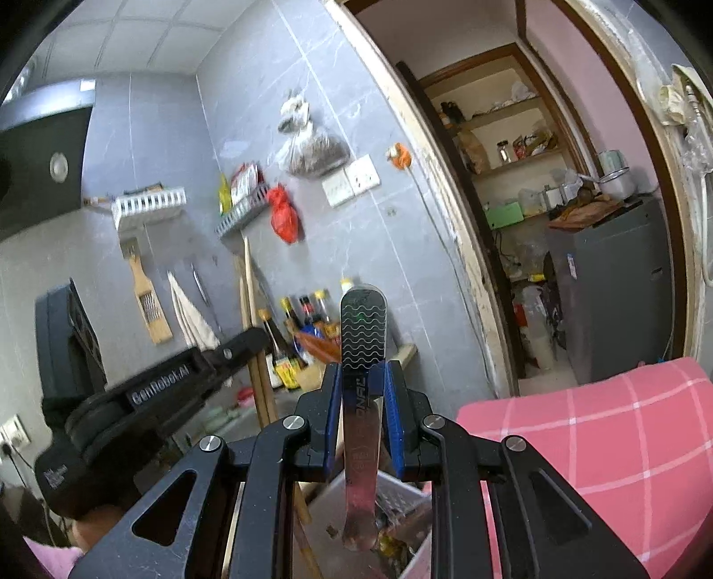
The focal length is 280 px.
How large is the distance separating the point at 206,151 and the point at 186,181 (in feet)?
0.672

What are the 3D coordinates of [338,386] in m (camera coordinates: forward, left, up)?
(0.105, 0.008, -0.034)

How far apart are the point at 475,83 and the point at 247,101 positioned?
1.648m

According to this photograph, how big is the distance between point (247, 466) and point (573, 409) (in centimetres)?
40.9

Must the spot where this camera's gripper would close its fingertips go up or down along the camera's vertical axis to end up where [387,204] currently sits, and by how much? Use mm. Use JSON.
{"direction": "up", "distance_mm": 294}

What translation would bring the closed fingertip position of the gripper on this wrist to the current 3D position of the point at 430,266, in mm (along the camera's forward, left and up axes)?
(574, -189, 126)

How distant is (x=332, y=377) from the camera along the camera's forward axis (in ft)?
0.357

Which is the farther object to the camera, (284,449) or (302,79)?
(302,79)

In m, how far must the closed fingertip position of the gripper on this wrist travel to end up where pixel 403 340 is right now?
0.708

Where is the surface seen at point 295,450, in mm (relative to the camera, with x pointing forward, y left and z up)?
(72, 19, -45)

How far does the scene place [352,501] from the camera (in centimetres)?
11.4

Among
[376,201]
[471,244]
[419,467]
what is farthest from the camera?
[376,201]

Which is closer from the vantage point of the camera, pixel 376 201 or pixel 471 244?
pixel 471 244

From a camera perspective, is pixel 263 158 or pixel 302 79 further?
pixel 263 158

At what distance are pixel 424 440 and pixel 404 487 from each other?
138 mm

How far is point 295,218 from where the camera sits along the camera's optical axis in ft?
2.691

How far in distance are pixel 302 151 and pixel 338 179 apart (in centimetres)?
13.4

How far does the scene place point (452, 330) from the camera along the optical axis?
730mm

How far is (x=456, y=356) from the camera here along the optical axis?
29.45 inches

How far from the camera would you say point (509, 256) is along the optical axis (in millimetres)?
1732

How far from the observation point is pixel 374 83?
22.87 inches

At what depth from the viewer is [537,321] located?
1.349 metres

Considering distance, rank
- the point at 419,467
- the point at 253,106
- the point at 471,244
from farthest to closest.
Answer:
the point at 253,106 > the point at 471,244 > the point at 419,467

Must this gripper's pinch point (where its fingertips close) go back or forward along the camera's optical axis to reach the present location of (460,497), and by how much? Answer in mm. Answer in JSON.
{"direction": "back", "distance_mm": 81}

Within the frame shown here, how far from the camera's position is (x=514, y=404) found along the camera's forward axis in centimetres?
37.1

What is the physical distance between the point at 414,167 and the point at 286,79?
0.572m

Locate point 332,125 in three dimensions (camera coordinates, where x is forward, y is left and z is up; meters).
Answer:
(0.684, 0.075, 0.514)
